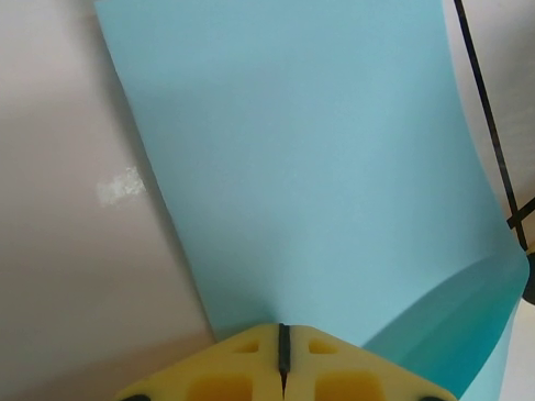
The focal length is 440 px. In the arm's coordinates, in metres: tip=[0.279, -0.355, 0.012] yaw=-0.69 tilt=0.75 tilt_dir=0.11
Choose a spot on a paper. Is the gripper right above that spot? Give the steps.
Paper: at (293, 93)
Going straight down, the gripper lands at: (273, 342)
Gap right in the image ≈ 0.005 m
Gap up in the image ≈ 0.057 m
Image right, in the arm's axes = (cos(yaw), sin(yaw)) = (cos(-0.69), sin(-0.69)) = (0.771, -0.637)
Image up, in the arm's axes = (-sin(yaw), cos(yaw)) = (0.637, 0.771)
Move = gap right · image right + gap up · image up = 0.005 · (0.771, -0.637) + 0.057 · (0.637, 0.771) = (0.040, 0.041) m
New position = tip + move = (0.279, -0.355) + (0.040, 0.041) = (0.319, -0.314) m
Distance to move = √(0.040² + 0.041²) = 0.057 m
Lined up (within 0.02 m)? 0.057 ≥ 0.02, so no
